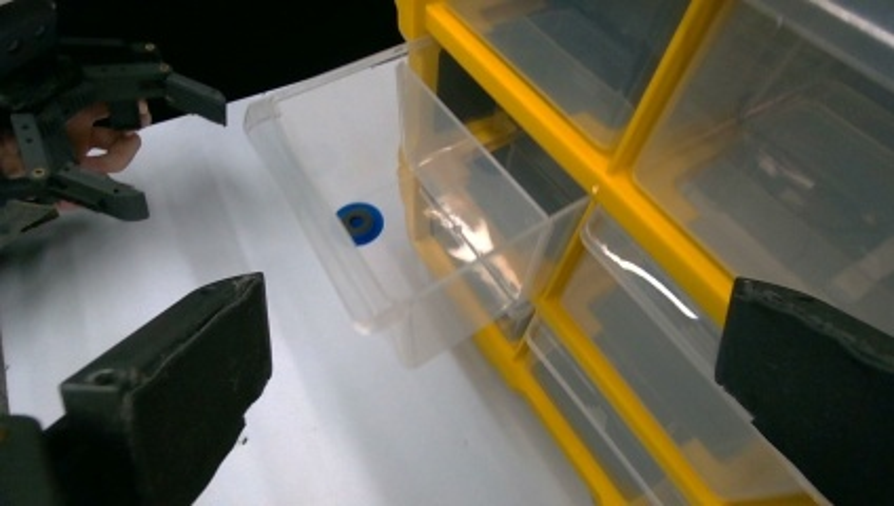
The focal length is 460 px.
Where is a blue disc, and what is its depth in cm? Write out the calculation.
Pixel: (361, 218)
Endpoints: (352, 203), (375, 239)
Apparent size = √((375 - 352)² + (239 - 203)²) = 43 px
Real size ≈ 2.4 cm
Depth = focal length × real size / apparent size = 460 × 2.4 / 43 = 25.7 cm
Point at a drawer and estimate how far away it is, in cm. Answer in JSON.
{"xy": [642, 479], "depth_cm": 22.3}
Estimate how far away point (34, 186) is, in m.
0.24
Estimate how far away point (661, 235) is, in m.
0.15
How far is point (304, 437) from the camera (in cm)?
31.2
